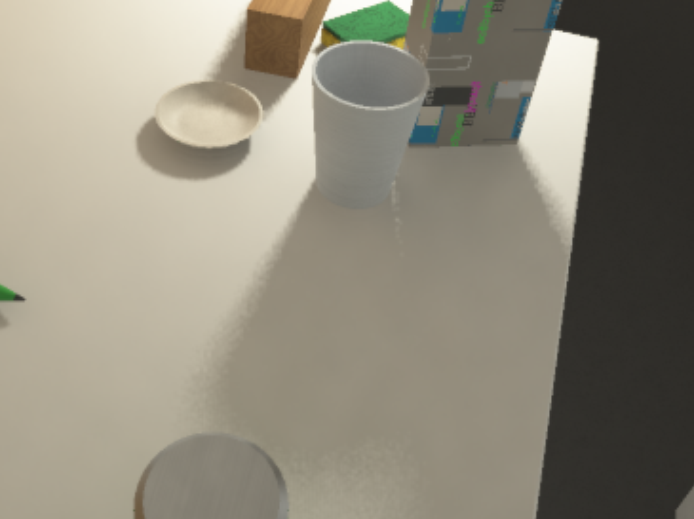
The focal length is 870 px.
### I want to know how far the block at (289,6) is from the box at (481,29). Tell me briefly.
188 mm

### Give the depth of the block at (289,6) relative to the camera. Tell me briefly.
Looks like 756 mm.

### What is the depth value of the surface at (430,42)? Tell me briefly.
Depth: 663 mm.

### Estimate the distance from the camera to the box at (481,29). Tell me briefly.
It's 662 mm away.

### Could you estimate how far the surface at (569,459) is from the camera? Tell me briefly.
Maybe 1458 mm.

### Work out how far the surface at (219,514) is from the camera's viewpoint. Tell me briefly.
375 mm.

